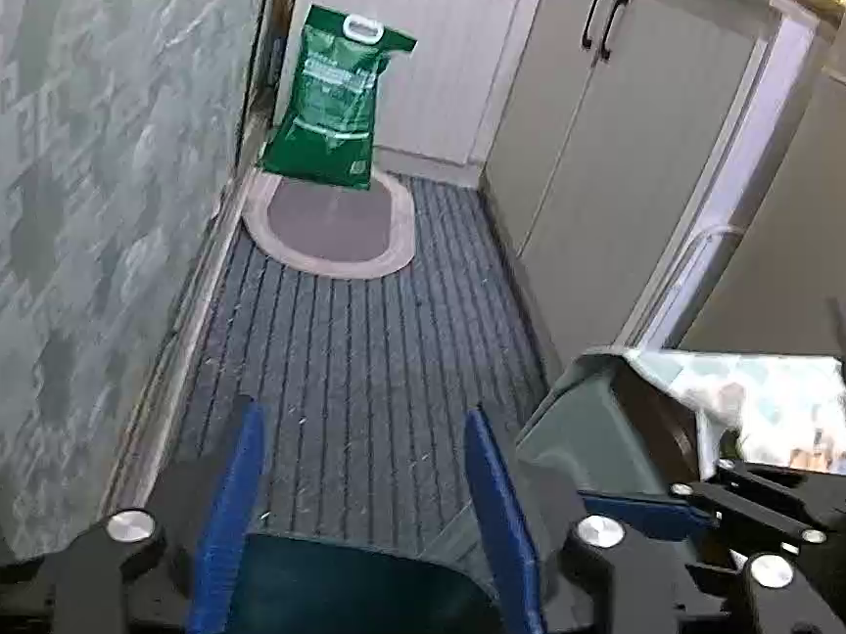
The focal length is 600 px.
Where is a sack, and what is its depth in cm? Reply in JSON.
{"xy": [320, 141], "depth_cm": 140.2}
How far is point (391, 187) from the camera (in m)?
1.544
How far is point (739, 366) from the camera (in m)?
0.371
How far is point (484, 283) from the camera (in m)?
1.261
